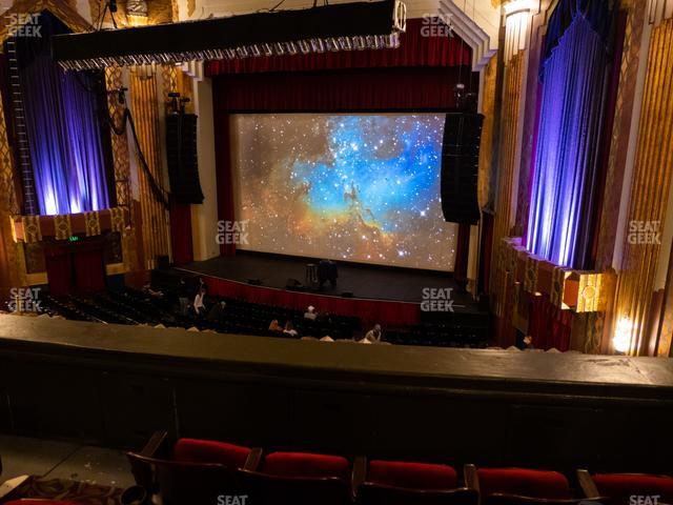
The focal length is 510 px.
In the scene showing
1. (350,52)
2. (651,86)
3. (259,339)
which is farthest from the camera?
(350,52)

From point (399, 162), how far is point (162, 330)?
9.48 metres

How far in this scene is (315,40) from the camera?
610cm

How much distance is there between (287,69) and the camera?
11102mm

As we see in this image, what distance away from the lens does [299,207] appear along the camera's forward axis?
41.5 ft

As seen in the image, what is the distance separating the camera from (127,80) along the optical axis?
1186 cm

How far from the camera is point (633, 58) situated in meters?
5.47

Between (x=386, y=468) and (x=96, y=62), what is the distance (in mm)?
7616

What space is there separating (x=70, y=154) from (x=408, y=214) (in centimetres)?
777

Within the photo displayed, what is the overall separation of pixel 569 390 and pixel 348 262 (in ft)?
34.6

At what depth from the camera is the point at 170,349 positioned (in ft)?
7.10

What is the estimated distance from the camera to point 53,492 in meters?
2.13

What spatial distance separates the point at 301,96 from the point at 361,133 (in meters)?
1.62

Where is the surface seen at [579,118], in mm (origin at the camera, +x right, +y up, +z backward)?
(3119, 1718, -6488)

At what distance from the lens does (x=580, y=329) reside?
21.4ft

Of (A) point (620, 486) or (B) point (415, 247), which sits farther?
(B) point (415, 247)

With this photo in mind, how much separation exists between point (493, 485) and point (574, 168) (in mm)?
5778

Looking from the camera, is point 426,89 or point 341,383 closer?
point 341,383

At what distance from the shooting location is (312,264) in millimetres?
11133

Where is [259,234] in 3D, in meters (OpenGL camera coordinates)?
(-2.04, 0.49, -13.40)

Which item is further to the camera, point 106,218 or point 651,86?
point 106,218

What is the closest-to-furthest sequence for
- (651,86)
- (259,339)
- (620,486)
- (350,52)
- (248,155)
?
1. (620,486)
2. (259,339)
3. (651,86)
4. (350,52)
5. (248,155)

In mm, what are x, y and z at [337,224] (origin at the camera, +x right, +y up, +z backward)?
(13, 676, -12281)
